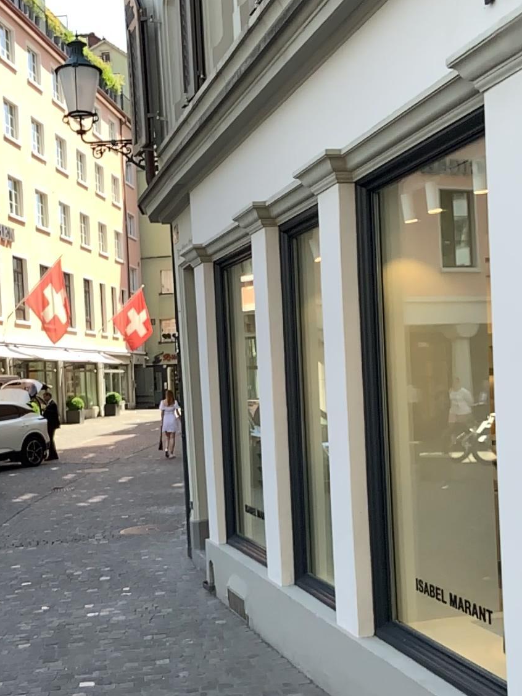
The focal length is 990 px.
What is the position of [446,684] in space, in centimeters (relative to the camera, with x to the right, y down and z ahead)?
(72, 131, 382)

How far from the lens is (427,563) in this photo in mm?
4850

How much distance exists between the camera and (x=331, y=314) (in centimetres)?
489

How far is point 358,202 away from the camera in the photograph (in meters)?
4.81

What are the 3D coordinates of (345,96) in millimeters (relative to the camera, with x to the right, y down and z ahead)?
(380, -1143, 4586)

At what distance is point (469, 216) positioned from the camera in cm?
481

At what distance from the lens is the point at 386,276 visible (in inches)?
191

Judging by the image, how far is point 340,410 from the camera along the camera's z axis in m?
4.88

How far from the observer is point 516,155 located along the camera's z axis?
124 inches

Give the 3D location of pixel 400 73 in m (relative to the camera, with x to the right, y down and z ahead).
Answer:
(0.55, -1.09, 4.00)

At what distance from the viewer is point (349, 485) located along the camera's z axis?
4.83 metres

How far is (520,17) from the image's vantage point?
305cm
